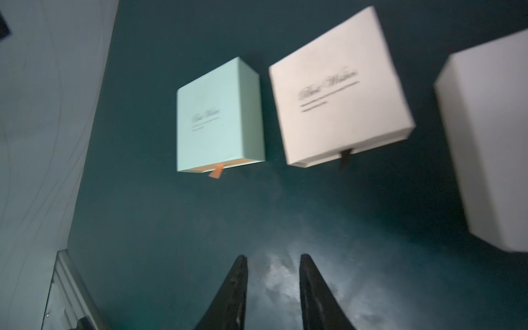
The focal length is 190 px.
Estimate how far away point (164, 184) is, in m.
0.277
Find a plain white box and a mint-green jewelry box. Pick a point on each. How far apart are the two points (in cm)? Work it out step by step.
Plain white box: at (481, 85), depth ≈ 9.3 cm
Mint-green jewelry box: at (220, 134), depth ≈ 17.8 cm
Gap across the image ≈ 15.1 cm
Depth gap = 17.8 − 9.3 = 8.5 cm
Straight-line distance = √(gap across the image² + depth gap²) = √(15.1² + 8.5²) = 17.3 cm
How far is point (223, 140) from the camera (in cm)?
17.5
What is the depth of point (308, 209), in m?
0.167
